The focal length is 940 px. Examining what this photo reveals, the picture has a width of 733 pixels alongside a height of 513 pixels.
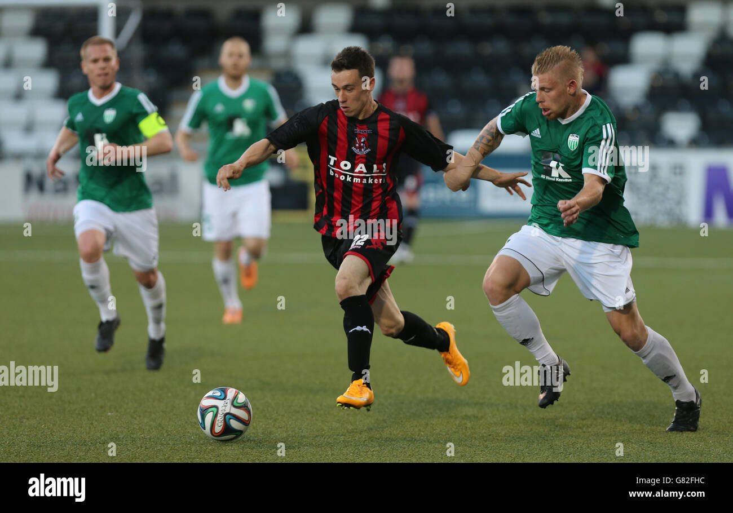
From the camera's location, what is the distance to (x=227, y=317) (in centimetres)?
877

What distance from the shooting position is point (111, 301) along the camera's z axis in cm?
672

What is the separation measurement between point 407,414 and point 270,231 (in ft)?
40.9

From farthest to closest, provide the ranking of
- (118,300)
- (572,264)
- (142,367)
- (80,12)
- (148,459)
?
(80,12), (118,300), (142,367), (572,264), (148,459)

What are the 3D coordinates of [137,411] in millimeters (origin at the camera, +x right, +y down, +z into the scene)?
(-1291, 877, 5316)

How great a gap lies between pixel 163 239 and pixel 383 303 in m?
11.1

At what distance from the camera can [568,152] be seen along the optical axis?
4.91 m

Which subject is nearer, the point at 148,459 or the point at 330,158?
the point at 148,459

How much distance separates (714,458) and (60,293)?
7.84 meters

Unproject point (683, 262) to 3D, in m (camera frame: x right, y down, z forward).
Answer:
(4.33, 0.08, 12.89)

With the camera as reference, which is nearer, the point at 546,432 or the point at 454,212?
the point at 546,432

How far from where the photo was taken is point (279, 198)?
63.0ft

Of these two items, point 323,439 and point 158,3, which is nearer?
point 323,439

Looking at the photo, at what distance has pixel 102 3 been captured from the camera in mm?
16719

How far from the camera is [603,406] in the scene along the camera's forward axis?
18.0 ft

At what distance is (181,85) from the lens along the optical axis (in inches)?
911

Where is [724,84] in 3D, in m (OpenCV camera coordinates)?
(8.26, -3.96, 21.70)

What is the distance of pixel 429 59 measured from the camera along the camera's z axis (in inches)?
900

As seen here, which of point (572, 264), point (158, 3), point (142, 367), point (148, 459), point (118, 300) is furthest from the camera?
point (158, 3)

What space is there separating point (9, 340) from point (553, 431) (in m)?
4.71

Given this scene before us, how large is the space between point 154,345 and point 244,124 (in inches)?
112

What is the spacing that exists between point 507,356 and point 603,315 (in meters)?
2.29

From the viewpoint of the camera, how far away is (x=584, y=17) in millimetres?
23172
